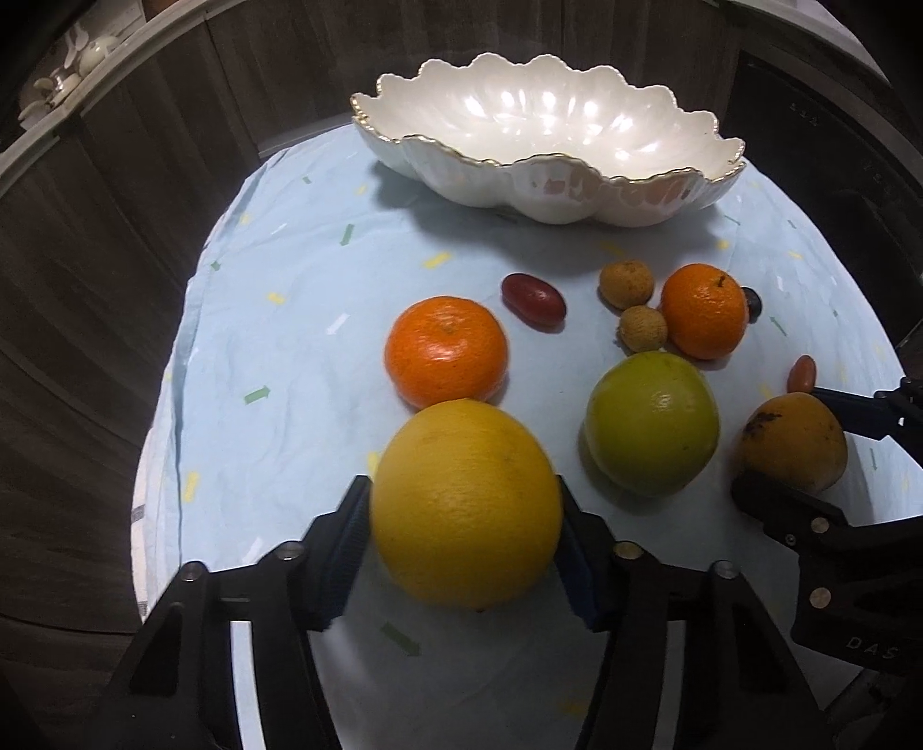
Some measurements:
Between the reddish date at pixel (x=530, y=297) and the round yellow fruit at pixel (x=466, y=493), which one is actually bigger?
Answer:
the round yellow fruit
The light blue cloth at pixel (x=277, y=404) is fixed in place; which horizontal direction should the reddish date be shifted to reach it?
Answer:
left
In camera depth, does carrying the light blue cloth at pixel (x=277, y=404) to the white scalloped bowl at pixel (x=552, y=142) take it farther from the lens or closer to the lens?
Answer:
farther
